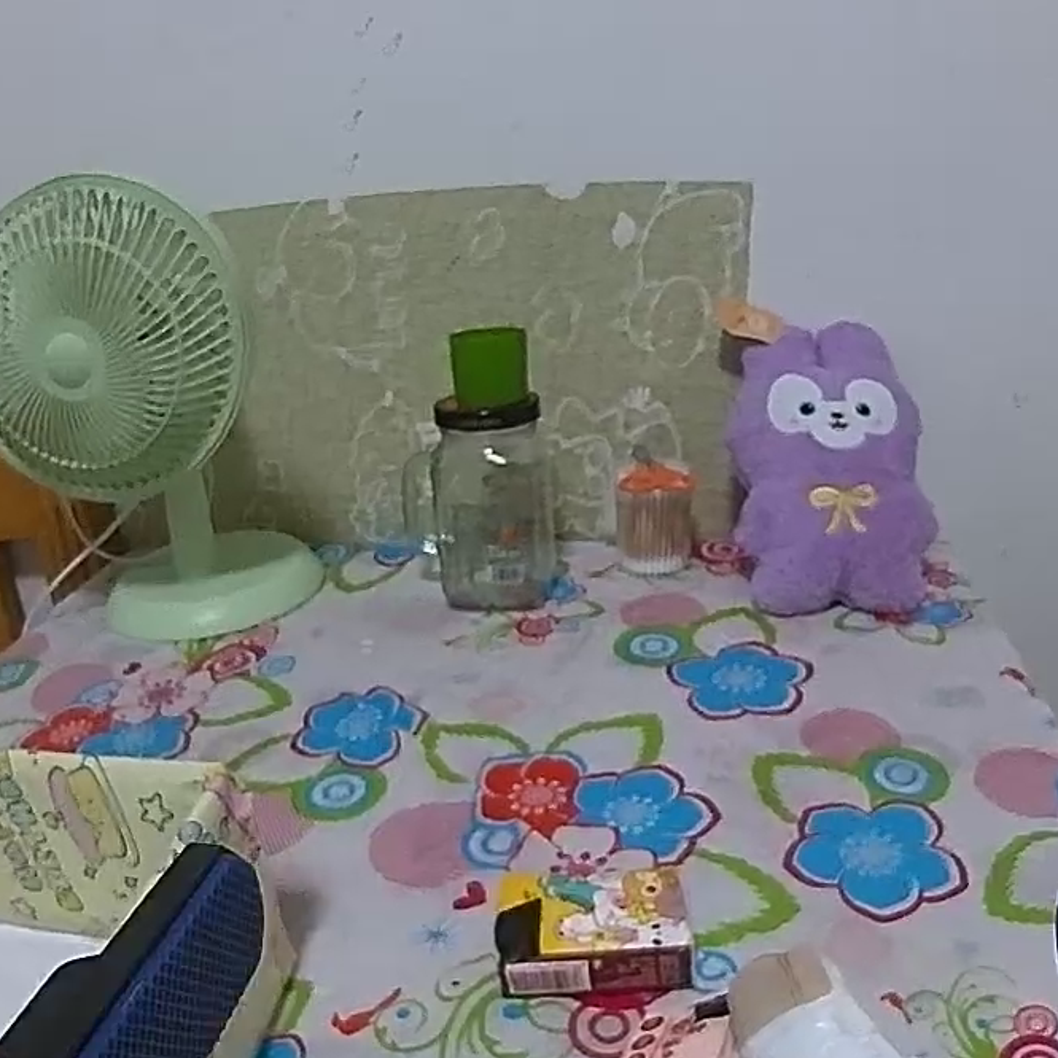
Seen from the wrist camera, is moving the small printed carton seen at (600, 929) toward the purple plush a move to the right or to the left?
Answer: right
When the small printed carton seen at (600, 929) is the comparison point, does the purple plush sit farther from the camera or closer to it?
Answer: farther
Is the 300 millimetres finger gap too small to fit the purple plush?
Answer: No.
